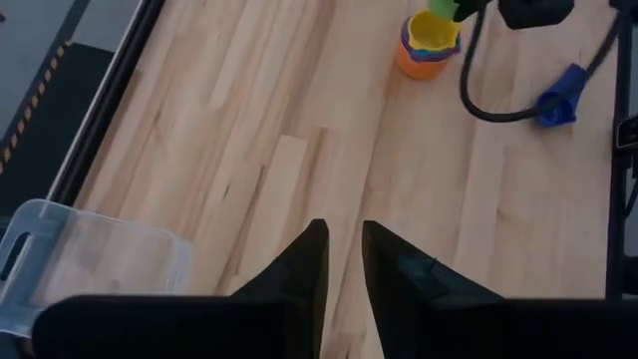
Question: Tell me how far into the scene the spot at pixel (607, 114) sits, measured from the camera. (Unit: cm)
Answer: 47.8

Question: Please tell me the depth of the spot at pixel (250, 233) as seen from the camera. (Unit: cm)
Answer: 43.8

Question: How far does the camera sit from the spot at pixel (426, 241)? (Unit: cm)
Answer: 43.5

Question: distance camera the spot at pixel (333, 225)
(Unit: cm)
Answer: 44.0

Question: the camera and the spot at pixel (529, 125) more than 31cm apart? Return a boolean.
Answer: true

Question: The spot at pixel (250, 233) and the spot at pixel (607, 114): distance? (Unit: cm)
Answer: 55.3

